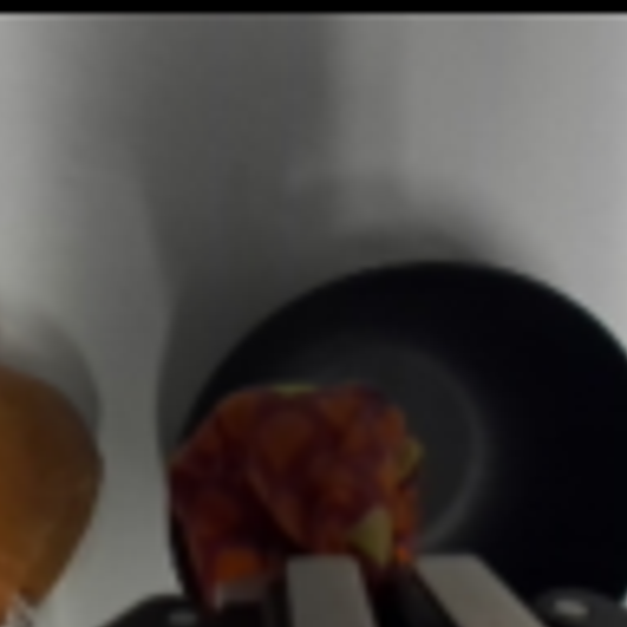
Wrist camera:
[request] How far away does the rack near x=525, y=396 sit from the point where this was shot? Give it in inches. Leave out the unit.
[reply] Not in view.
